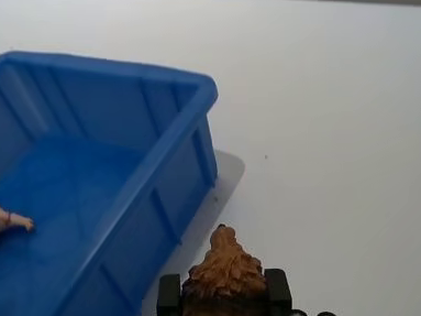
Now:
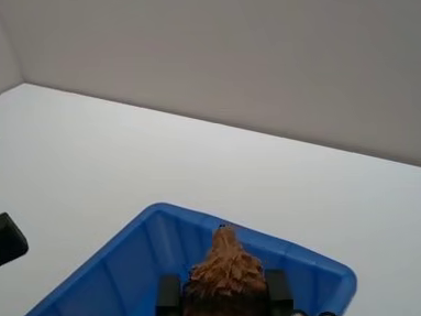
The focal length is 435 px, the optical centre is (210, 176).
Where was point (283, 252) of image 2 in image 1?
[138, 75]
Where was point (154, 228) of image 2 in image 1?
[5, 79]
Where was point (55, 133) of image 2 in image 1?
out of view
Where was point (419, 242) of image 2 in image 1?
[306, 70]
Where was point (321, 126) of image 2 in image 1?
out of view
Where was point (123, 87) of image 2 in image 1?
out of view
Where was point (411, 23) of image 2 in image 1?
out of view
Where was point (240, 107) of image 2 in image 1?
out of view
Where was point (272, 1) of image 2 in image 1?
out of view
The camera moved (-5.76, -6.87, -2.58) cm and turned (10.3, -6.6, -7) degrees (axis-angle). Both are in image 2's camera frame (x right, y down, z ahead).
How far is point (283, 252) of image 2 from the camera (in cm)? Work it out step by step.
In image 1: (138, 75)
Lens distortion: small
Without the rotation = (138, 75) rotated by (-10.3, 6.6, 7) degrees = (198, 151)
Disparity in y = 151 - 252 = -101 px
Pixels from centre = 151 - 176 = -25 px
Depth = (focal length * move down - pixels from centre * move ahead) / disparity = (435 * (-6.87) - (-25) * (-2.58)) / (-101) = (-2988.45 - 64.5) / (-101) = -3052.95 / (-101) = 30.2 cm
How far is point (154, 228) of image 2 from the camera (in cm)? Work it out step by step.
In image 1: (5, 79)
Lens distortion: small
Without the rotation = (5, 79) rotated by (-10.3, 6.6, 7) degrees = (75, 142)
Disparity in y = 142 - 228 = -86 px
Pixels from centre = 142 - 176 = -34 px
Depth = (focal length * move down - pixels from centre * move ahead) / disparity = (435 * (-6.87) - (-34) * (-2.58)) / (-86) = (-2988.45 - 87.72) / (-86) = -3076.17 / (-86) = 35.8 cm
